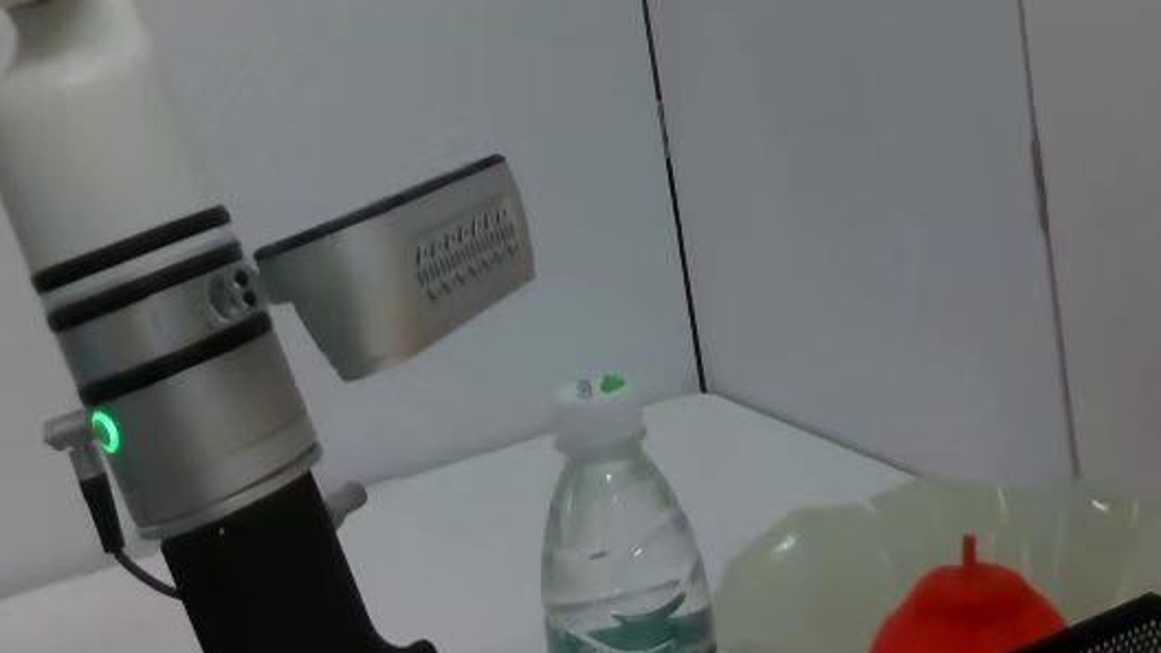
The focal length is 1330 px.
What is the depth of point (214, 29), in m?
0.876
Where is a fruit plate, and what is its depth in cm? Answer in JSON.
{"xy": [803, 601], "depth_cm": 60.3}
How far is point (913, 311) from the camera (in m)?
0.775
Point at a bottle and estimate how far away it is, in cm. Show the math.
Pixel: (623, 568)
Edges: (545, 532), (687, 519)
Apparent size = sqrt((687 - 545)**2 + (532 - 519)**2) = 143 px
Real size ~ 5.1 cm
Distance = focal length * real size / apparent size = 1330 * 5.1 / 143 = 47.4 cm
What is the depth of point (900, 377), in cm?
80.0
